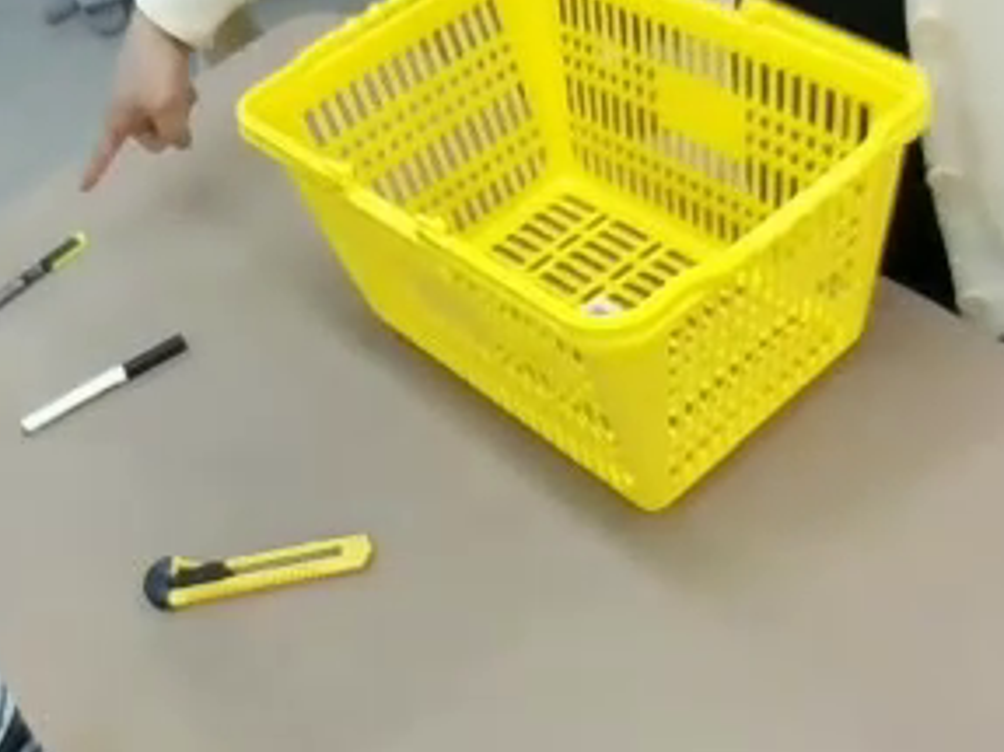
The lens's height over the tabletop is 57.8cm.
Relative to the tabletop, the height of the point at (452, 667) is 0.0cm.
